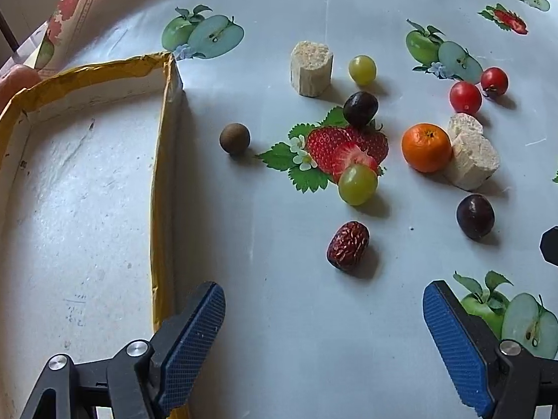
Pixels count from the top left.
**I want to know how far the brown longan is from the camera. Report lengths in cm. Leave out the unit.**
19.7

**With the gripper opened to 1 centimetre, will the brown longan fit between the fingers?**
No.

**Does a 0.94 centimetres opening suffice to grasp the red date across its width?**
No.

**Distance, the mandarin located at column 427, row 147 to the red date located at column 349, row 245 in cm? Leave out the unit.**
8.7

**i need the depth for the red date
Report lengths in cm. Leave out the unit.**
16.8

